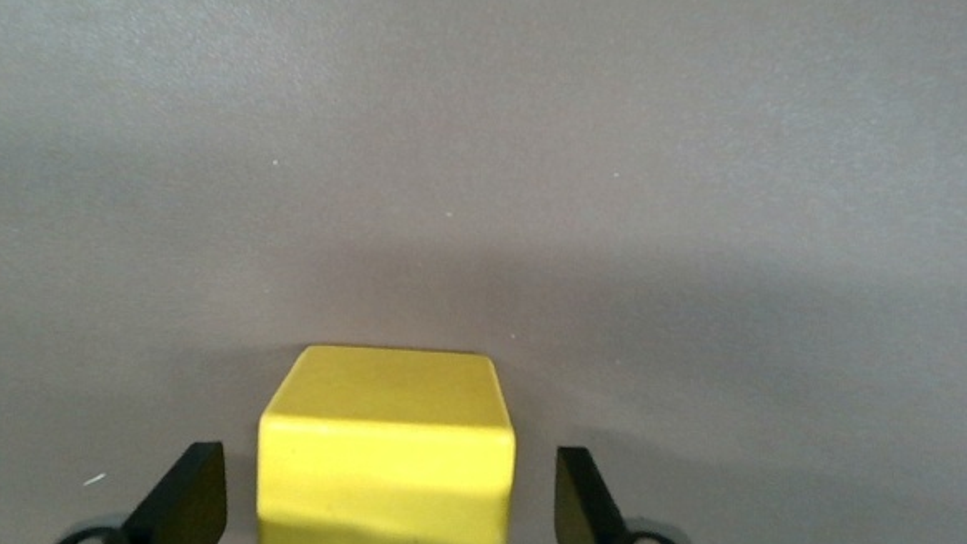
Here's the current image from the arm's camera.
Cam-frame TCP up/down to face the yellow block: up
